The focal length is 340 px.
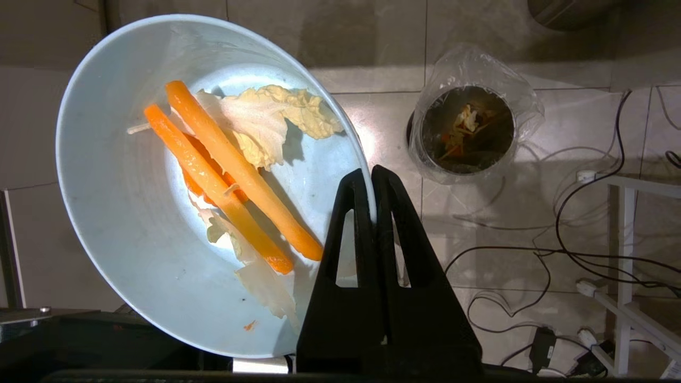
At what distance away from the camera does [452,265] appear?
1088mm

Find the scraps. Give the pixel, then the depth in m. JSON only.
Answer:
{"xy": [228, 170], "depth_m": 0.138}

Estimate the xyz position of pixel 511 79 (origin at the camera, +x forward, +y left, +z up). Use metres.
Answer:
(0.749, -0.368, 0.248)

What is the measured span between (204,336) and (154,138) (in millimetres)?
91

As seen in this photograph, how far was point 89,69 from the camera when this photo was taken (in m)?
0.111

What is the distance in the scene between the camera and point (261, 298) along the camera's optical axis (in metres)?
0.153

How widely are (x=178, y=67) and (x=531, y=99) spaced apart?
31.49 inches

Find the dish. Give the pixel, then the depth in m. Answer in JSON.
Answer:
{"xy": [116, 212], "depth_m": 0.146}

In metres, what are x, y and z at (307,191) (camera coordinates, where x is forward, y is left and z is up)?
(0.152, 0.016, 0.000)

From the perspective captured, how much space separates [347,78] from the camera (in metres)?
1.060

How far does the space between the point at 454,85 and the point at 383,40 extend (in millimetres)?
398

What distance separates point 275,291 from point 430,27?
1.045m

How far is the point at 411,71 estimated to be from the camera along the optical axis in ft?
3.381

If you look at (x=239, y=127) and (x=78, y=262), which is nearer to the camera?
(x=239, y=127)

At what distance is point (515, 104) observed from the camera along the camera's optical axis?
0.732 m

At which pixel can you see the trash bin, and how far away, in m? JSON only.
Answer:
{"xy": [468, 132], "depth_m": 0.975}

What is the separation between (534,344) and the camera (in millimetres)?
1075

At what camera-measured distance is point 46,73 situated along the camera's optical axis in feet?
2.829

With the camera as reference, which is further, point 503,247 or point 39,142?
point 503,247
